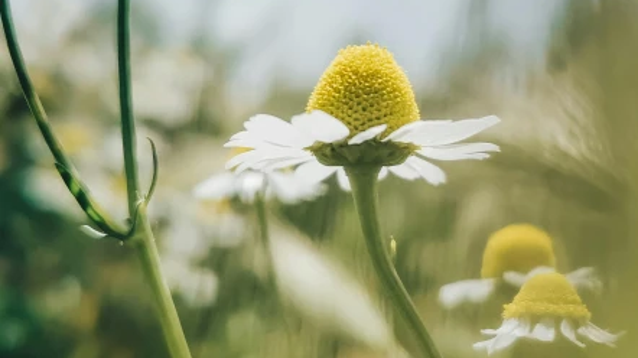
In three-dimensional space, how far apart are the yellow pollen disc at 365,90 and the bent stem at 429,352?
0.026 meters.

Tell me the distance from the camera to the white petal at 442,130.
0.115 meters.

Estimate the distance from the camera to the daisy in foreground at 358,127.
0.121 meters.

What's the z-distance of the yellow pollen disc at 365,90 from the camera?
0.123 meters.

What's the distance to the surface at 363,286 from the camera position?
0.125 meters.

